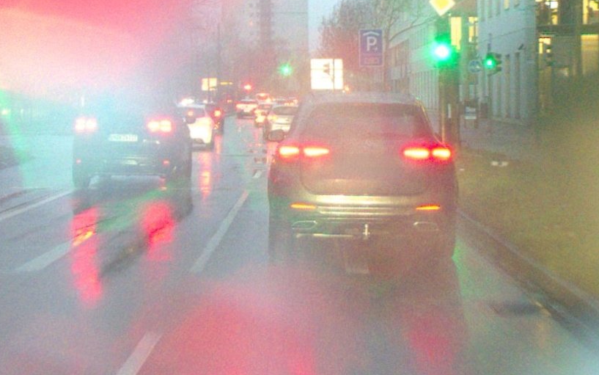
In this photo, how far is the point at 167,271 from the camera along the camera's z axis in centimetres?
1064

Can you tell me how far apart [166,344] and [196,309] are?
3.81ft

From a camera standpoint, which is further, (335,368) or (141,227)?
(141,227)

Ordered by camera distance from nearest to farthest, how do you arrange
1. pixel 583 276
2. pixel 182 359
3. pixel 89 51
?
1. pixel 182 359
2. pixel 583 276
3. pixel 89 51

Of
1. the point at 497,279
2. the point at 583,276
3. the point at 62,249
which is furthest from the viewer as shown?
the point at 62,249

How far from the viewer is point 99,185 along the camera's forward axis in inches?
793

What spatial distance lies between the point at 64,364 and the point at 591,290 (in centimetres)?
404

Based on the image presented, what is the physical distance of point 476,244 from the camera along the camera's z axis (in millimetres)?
10675

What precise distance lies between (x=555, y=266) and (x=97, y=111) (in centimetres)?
1140

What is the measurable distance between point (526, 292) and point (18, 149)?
23034mm

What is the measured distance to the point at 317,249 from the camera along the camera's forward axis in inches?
421

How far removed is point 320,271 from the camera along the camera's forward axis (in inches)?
421

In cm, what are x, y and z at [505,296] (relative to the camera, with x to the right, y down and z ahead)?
(185, 93, 1057)

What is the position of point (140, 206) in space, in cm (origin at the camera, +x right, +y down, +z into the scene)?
(-265, 30, 2013)

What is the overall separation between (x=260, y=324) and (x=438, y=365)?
1.62 metres

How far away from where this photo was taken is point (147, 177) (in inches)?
796

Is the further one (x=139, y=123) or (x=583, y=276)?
(x=139, y=123)

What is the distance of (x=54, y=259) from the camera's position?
460 inches

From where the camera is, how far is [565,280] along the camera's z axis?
31.2 feet

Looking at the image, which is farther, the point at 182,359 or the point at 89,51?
the point at 89,51

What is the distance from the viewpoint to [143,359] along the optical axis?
7.10m

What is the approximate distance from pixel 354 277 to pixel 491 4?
15.1m

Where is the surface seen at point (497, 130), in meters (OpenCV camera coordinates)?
(1.81, -0.49, 10.70)
